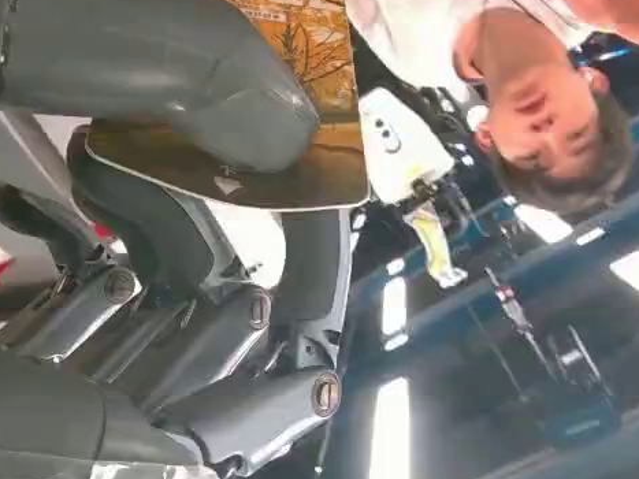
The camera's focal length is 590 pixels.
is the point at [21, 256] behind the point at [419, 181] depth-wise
No.

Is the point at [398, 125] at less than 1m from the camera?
No.

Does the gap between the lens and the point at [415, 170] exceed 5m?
No.

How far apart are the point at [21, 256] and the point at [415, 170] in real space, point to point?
About 1.32m.

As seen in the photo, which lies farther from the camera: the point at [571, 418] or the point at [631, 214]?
The point at [631, 214].

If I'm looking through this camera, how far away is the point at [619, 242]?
About 3.77m.

